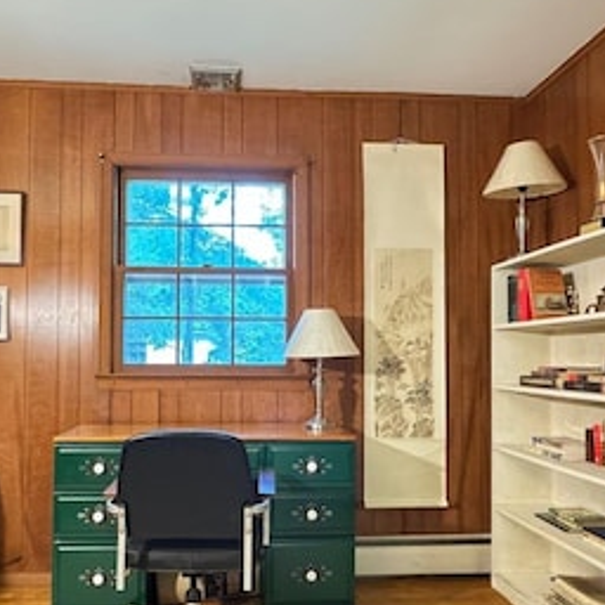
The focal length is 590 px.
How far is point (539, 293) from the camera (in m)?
2.666
